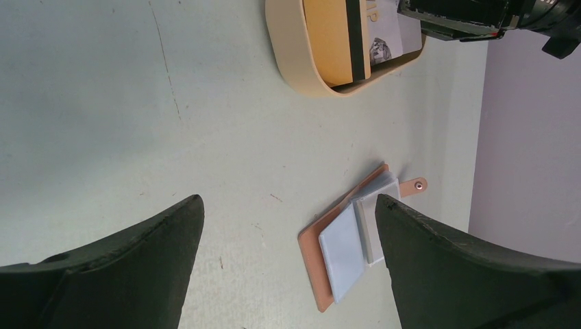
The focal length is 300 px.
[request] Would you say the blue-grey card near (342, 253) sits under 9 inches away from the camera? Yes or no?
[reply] no
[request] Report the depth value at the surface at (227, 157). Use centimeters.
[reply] Somewhere near 21.2 centimeters.
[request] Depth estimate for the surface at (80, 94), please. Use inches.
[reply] I'd estimate 5.8 inches.
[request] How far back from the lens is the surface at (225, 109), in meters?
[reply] The depth is 0.206 meters.
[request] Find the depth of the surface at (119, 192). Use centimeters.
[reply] Depth: 16.7 centimeters.
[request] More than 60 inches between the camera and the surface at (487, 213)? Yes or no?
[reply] no
